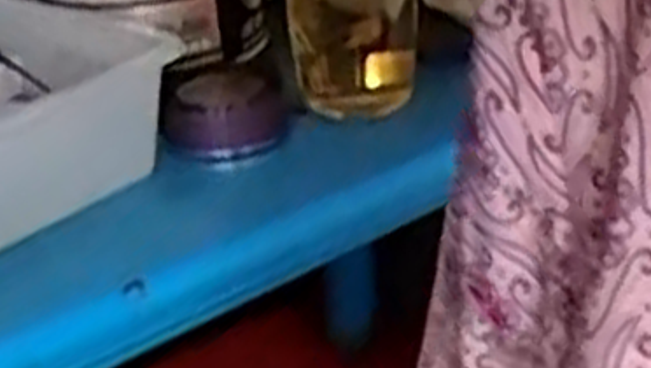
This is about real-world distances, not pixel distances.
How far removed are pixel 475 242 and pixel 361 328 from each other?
1239mm

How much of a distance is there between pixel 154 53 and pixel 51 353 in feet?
0.669

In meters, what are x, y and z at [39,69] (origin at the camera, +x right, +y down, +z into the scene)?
(-0.175, -0.070, 0.861)

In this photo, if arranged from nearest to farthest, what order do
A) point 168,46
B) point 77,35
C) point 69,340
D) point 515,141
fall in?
point 515,141 → point 69,340 → point 168,46 → point 77,35

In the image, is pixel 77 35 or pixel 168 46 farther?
pixel 77 35

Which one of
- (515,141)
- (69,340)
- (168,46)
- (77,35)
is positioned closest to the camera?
(515,141)

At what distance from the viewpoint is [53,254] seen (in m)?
0.728

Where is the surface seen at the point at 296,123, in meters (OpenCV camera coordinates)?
(-0.017, -0.037, 0.845)

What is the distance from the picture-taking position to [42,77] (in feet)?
2.824

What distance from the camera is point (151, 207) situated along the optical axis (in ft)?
2.568

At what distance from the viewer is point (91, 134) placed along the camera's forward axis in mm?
744

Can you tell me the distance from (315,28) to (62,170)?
18.2 cm

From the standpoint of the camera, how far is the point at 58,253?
73.0 centimetres

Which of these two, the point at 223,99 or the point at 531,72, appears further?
the point at 223,99

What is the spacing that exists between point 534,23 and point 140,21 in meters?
0.665

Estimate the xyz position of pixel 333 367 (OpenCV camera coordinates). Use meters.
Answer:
(0.008, 0.194, 1.475)

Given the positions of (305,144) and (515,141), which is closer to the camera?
(515,141)

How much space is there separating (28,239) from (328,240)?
0.159 meters

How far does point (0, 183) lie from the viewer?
70.2 centimetres

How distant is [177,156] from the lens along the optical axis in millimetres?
809

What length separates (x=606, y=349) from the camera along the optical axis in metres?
0.223

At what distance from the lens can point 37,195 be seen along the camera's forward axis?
0.726 m

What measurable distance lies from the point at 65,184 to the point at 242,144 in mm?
113
